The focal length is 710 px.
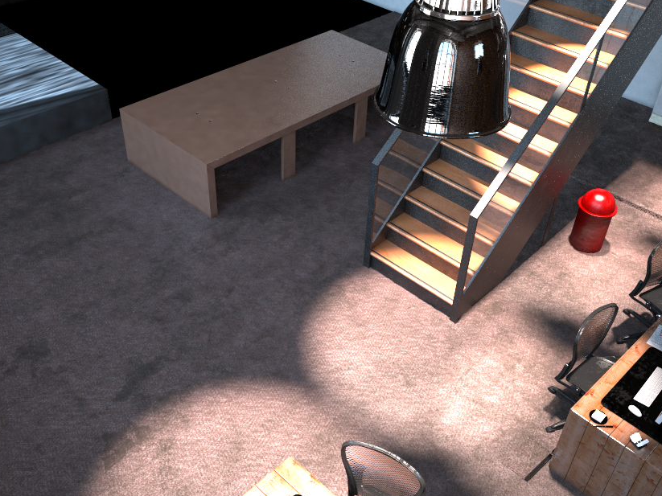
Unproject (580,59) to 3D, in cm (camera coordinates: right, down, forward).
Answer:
(220, -166, 624)

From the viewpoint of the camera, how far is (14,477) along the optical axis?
216 inches

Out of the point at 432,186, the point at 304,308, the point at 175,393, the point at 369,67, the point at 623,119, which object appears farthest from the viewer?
the point at 623,119

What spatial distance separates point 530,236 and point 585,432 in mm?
3190

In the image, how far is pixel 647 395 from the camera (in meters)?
5.34

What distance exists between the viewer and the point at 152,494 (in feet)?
17.7

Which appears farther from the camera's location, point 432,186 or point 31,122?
point 31,122

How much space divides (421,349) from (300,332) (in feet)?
3.77

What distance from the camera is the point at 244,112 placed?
8503 mm

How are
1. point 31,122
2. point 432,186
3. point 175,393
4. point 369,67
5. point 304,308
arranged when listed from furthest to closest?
1. point 369,67
2. point 31,122
3. point 432,186
4. point 304,308
5. point 175,393

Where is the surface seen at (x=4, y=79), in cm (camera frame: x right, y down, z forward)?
(-435, -225, 949)

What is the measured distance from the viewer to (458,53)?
2013mm

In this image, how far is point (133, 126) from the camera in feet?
27.5

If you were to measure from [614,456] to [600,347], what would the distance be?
5.87 ft

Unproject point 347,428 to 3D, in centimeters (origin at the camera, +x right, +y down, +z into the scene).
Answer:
(13, 150, 593)

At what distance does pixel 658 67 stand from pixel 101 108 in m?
7.84

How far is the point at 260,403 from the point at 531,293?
3029 mm

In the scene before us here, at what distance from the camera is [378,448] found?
4.54 m

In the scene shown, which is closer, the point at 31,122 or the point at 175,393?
the point at 175,393

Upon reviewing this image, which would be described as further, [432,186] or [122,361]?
[432,186]

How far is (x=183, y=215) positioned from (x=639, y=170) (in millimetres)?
5806

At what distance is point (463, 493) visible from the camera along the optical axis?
5.51 m

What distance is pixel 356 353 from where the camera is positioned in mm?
6573
